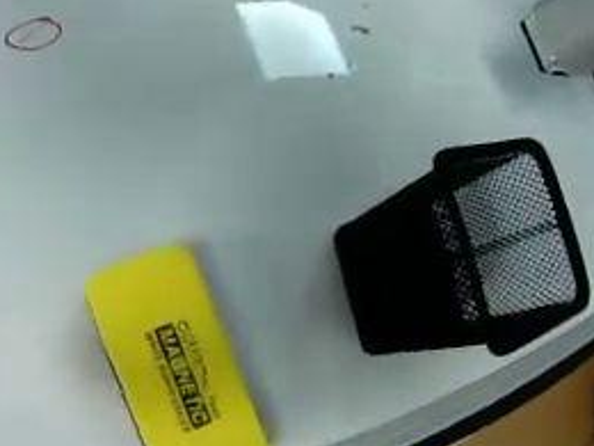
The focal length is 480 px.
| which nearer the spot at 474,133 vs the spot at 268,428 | the spot at 268,428 |
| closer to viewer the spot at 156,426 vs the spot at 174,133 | the spot at 156,426 |
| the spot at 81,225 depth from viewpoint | 213 millimeters |
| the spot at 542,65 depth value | 270 millimeters |
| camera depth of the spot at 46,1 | 242 millimeters |
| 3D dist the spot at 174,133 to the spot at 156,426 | 147 millimeters |
